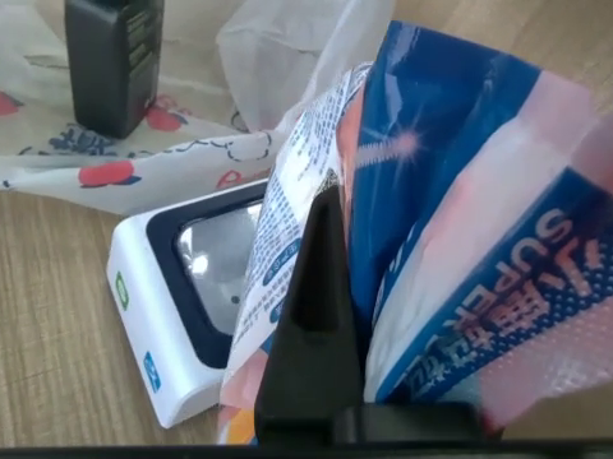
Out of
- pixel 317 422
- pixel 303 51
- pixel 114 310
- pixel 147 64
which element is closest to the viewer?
pixel 317 422

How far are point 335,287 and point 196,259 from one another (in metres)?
0.13

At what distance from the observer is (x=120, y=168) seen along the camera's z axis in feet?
0.73

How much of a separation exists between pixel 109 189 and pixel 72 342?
3.21 inches

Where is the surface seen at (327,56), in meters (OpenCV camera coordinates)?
(0.015, -0.119, 0.288)

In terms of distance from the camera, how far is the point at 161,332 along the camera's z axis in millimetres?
181

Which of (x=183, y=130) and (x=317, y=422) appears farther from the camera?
(x=183, y=130)

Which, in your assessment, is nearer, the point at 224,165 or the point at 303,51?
the point at 224,165

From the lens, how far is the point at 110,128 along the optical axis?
286 mm

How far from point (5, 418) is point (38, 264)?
3.11 inches

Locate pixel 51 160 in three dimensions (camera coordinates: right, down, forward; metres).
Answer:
(-0.158, -0.043, 0.262)

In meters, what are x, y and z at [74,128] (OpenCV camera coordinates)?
(-0.159, -0.070, 0.289)

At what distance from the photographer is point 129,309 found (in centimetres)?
20.6

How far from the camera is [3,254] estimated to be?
0.23 meters

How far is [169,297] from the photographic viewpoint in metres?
0.19

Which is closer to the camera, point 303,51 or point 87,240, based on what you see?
point 87,240

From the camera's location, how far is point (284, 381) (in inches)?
2.73

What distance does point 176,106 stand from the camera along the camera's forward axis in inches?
13.25

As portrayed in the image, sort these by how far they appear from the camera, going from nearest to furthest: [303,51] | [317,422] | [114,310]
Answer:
[317,422]
[114,310]
[303,51]

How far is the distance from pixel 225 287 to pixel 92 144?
16.4 cm

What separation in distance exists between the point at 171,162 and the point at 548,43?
1.012 ft

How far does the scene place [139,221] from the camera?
0.20 meters

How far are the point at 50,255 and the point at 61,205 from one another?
0.115 feet
